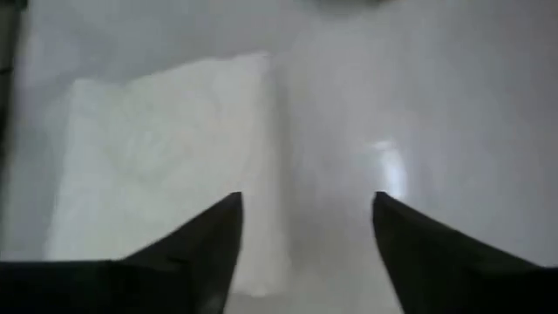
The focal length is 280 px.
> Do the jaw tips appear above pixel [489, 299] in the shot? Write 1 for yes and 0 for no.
1.
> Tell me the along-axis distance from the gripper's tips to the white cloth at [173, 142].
18.8 cm or so.
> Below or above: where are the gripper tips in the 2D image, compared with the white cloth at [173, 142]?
The gripper tips appear below the white cloth at [173, 142] in the 2D image.
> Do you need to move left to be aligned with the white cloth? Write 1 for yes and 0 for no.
1
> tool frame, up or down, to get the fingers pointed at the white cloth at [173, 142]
Shift down.
